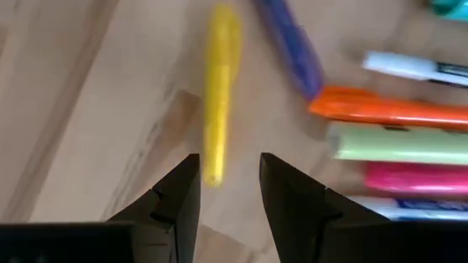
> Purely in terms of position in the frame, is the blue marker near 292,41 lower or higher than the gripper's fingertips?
Higher.
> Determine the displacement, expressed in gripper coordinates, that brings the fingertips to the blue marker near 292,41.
Right 3.0 cm; up 4.4 cm; forward 3.6 cm.
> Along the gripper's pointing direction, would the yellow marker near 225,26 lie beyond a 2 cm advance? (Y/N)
Y.
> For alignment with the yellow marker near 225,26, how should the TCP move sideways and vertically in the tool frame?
Left 0.1 cm; up 5.1 cm.
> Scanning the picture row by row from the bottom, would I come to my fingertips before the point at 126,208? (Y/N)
N.
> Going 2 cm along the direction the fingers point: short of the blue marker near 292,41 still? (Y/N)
Y.
